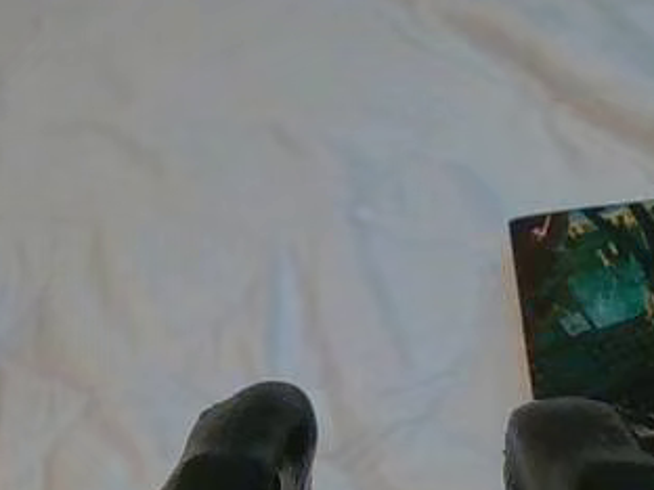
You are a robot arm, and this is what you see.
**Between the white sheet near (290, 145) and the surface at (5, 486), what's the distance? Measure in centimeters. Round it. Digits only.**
23

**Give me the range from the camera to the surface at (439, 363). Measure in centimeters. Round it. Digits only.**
30

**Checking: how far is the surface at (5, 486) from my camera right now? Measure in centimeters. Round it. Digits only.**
33

